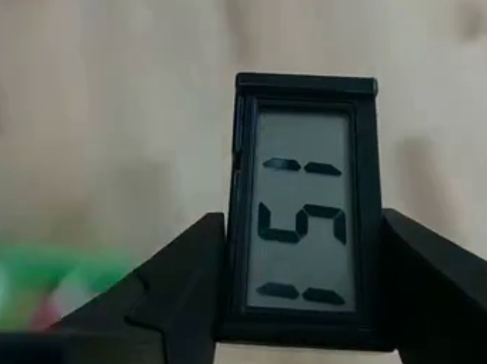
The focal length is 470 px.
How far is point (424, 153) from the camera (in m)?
0.251
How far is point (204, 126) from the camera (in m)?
0.255
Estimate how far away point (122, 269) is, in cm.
23.8
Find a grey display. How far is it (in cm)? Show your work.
Location: (300, 251)
Opposite edges: (301, 113), (301, 309)
Apparent size = 309 - 113 = 196 px
True size ≈ 4.1 cm
Distance from the camera = focal length * true size / apparent size = 470 * 4.1 / 196 = 9.8 cm
